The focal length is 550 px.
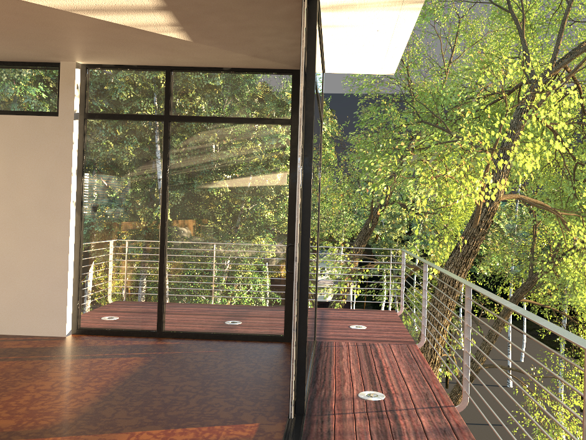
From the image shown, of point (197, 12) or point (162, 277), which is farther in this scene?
point (162, 277)

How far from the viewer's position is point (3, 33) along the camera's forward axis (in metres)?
3.93

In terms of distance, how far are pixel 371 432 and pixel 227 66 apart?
3.42 m

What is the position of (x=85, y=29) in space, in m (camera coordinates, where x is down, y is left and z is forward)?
(-1.25, 1.36, 3.68)

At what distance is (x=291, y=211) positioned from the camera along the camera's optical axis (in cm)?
503

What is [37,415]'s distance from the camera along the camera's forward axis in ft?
10.5

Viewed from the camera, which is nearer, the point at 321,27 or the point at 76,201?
the point at 321,27

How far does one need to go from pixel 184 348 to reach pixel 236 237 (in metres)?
1.07

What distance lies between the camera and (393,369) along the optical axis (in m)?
4.18

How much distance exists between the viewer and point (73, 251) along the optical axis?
517cm

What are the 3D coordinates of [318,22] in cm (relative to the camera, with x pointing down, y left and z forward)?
(-129, -17, 357)

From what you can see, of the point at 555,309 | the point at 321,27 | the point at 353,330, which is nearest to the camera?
the point at 321,27

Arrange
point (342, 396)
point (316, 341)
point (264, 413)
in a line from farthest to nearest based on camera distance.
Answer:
1. point (316, 341)
2. point (342, 396)
3. point (264, 413)

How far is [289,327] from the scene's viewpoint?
5035 mm

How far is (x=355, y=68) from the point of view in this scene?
5.17 metres

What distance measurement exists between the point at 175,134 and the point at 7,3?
212 cm

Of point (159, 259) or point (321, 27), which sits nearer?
point (321, 27)

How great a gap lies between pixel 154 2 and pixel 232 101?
1.89 meters

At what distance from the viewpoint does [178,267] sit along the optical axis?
5119mm

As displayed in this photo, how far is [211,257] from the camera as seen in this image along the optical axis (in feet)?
16.7

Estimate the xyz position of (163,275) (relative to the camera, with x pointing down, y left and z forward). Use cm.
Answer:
(50, 118, 512)

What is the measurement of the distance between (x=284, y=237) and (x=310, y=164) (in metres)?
1.91

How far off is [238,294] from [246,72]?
2.03 metres
